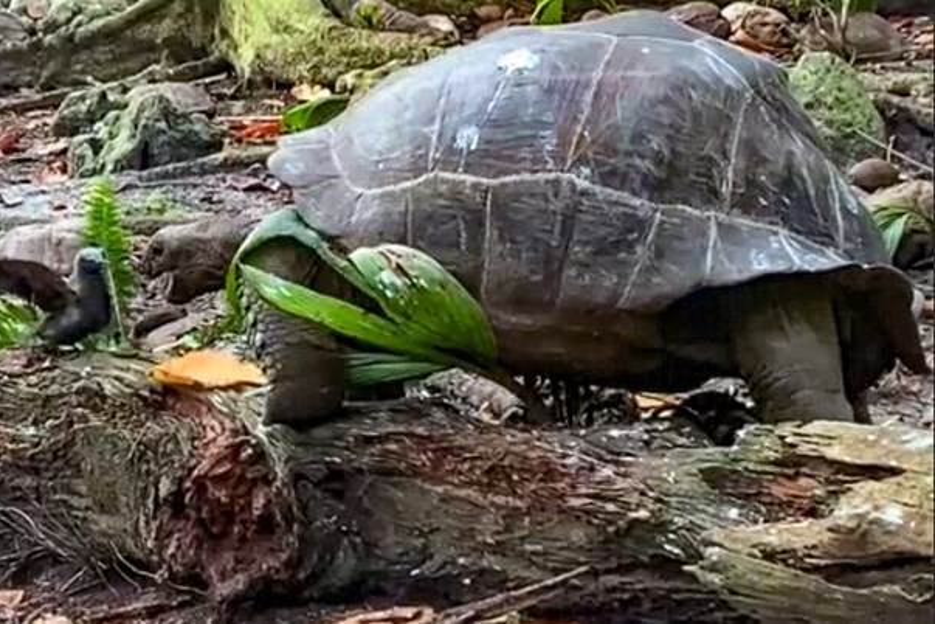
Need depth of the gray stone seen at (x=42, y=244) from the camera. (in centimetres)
About 294.4 centimetres.
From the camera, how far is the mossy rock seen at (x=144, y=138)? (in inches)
About 129.4 inches.
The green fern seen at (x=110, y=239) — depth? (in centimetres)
About 289.0 centimetres.
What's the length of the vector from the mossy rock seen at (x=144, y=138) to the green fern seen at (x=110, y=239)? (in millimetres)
About 418 millimetres.
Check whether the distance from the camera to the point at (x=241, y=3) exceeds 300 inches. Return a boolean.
False
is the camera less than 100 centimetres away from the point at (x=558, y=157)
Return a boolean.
False
